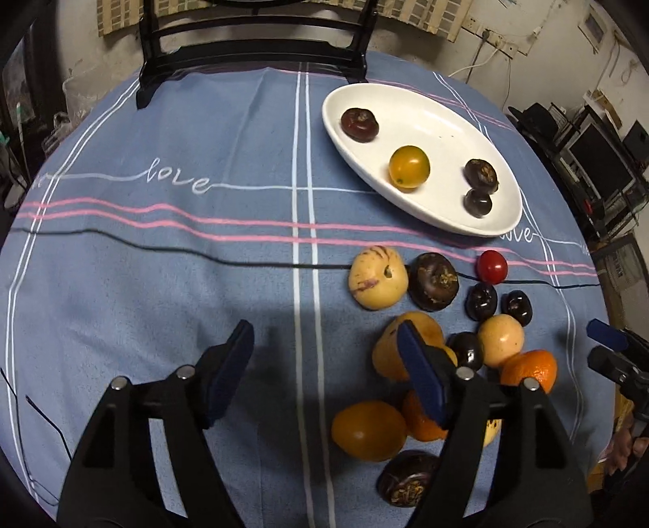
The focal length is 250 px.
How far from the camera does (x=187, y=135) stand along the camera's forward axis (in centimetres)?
21.3

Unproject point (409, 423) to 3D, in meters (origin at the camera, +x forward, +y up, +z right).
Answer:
(0.112, -0.093, 0.048)

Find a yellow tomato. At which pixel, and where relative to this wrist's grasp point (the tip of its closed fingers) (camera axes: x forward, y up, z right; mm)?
(409,167), offset (63, 111, 72)

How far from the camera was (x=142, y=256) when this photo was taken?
0.146 metres

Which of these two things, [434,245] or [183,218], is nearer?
[183,218]

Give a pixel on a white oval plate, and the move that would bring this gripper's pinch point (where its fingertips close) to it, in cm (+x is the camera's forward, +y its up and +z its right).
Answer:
[426, 118], offset (16.8, 23.6, 14.9)

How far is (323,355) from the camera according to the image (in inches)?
5.83

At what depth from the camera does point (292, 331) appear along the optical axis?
152 millimetres

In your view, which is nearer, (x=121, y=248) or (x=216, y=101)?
(x=121, y=248)

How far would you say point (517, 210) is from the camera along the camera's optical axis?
0.212 metres

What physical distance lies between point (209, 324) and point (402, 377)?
0.121m

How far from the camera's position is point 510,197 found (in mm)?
234

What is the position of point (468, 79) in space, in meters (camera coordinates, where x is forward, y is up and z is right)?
(0.789, 0.825, 0.670)

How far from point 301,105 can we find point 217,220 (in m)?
0.195

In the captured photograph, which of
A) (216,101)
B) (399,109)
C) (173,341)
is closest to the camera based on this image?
(173,341)

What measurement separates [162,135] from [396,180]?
250mm

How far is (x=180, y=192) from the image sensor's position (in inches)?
6.97

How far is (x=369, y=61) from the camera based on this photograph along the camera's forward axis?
394 millimetres

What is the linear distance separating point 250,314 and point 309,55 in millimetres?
390
